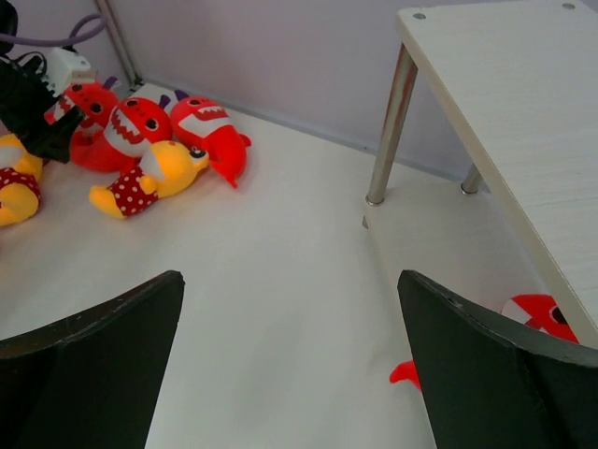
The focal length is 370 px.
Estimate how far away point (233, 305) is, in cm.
55.5
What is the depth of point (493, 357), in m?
0.079
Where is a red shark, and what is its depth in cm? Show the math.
Position in the image: (202, 125)
Endpoints: (177, 103), (246, 163)
Apparent span = √((246 − 177)² + (163 − 103)²) = 91 px
Physical span ≈ 17.4 cm
Depth = focal length × physical span ÷ apparent span = 370 × 17.4 ÷ 91 = 70.7 cm
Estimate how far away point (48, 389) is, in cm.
6.9
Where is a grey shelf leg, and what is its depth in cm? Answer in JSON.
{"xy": [405, 72], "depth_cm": 40.1}
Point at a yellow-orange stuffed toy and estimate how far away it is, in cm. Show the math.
Position in the image: (169, 167)
Endpoints: (105, 211), (193, 149)
Apparent span = √((193 − 105)² + (211 − 149)²) = 108 px
Physical span ≈ 18.4 cm
Depth = focal length × physical span ÷ apparent span = 370 × 18.4 ÷ 108 = 63.0 cm
